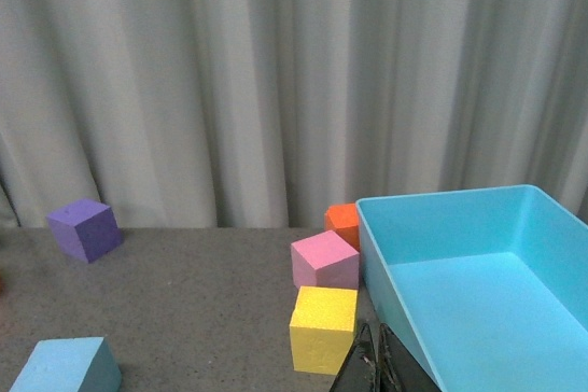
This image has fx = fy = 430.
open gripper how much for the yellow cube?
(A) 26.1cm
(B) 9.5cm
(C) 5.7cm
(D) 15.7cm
C
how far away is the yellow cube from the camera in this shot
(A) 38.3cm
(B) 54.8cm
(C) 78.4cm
A
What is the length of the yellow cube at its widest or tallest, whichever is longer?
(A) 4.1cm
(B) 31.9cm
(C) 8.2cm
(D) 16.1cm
C
